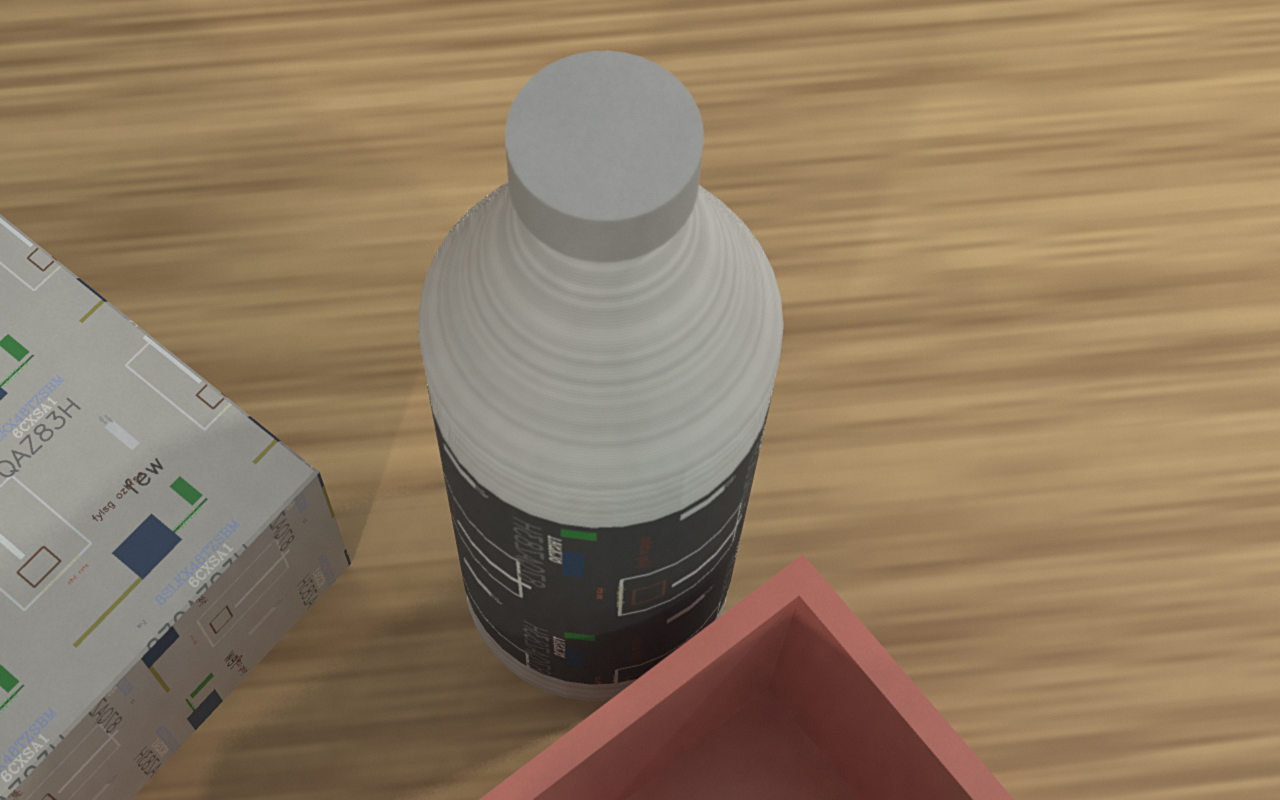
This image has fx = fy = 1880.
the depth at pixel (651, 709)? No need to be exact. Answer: 38 cm
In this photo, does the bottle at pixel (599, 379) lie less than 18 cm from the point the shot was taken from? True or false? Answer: false
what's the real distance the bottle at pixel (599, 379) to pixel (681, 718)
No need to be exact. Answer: 12 cm
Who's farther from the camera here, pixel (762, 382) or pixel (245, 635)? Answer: pixel (245, 635)
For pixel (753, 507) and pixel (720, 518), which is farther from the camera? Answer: pixel (753, 507)
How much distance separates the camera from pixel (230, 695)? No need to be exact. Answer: 45 cm
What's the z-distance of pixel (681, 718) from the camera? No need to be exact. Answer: 41 cm
